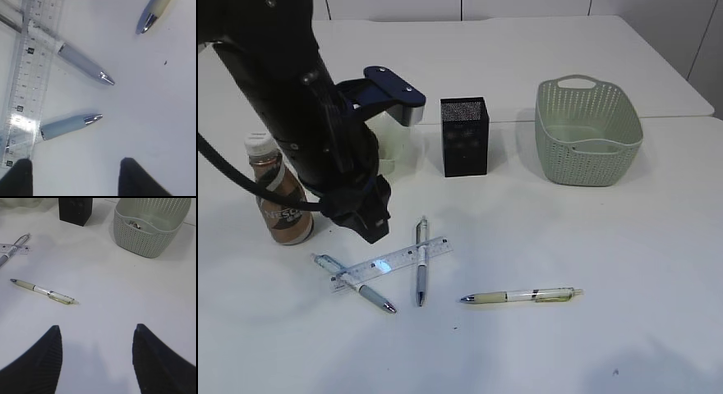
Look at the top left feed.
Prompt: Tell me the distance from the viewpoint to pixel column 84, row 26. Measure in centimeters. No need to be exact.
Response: 25 centimeters

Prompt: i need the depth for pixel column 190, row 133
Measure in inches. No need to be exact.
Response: 11 inches

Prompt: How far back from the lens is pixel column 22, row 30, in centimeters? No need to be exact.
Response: 24 centimeters

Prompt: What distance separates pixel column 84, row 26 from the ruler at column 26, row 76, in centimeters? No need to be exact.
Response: 7 centimeters

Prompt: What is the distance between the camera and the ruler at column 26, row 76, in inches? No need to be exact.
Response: 9 inches

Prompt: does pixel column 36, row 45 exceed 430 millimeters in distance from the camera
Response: no

